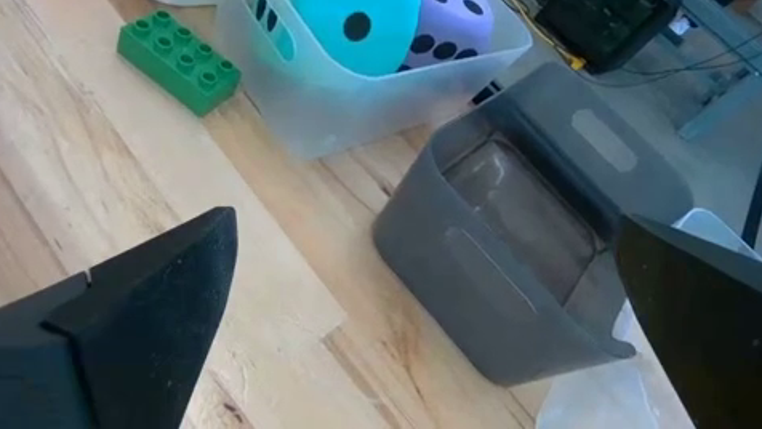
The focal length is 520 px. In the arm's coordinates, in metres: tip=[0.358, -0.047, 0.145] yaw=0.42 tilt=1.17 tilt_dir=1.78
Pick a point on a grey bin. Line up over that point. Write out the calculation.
Grey bin: pixel (524, 237)
Going straight down, the gripper lands at: (237, 427)
Offset right in the picture ≈ 0.178 m
Offset up in the picture ≈ 0.144 m
Picture right, in the arm's axes = (cos(yaw), sin(yaw)) = (cos(0.42), sin(0.42)) = (0.913, 0.408)
Picture up, in the arm's axes = (-sin(yaw), cos(yaw)) = (-0.408, 0.913)
Move = offset right · picture right + offset up · picture up = 0.178 · (0.913, 0.408) + 0.144 · (-0.408, 0.913) = (0.104, 0.204) m
Goal = tip + move = (0.358, -0.047) + (0.104, 0.204) = (0.462, 0.157) m
Distance to move = √(0.104² + 0.204²) = 0.229 m
Lined up before the move (within 0.02 m)? 0.229 ≥ 0.02, so no
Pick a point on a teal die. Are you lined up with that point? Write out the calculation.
Teal die: pixel (332, 5)
Going straight down, the gripper lands at: (237, 427)
Offset right in the picture ≈ -0.006 m (as if seen from straight overhead; perspective puts the point's pixel right of the landing spot)
Offset up in the picture ≈ 0.189 m
Picture right, in the arm's axes = (cos(yaw), sin(yaw)) = (cos(0.42), sin(0.42)) = (0.913, 0.408)
Picture up, in the arm's axes = (-sin(yaw), cos(yaw)) = (-0.408, 0.913)
Move = offset right · picture right + offset up · picture up = -0.006 · (0.913, 0.408) + 0.189 · (-0.408, 0.913) = (-0.083, 0.170) m
Goal = tip + move = (0.358, -0.047) + (-0.083, 0.170) = (0.275, 0.123) m
Distance to move = √((-0.083)² + 0.170²) = 0.189 m
Lined up (within 0.02 m)? 0.189 ≥ 0.02, so no
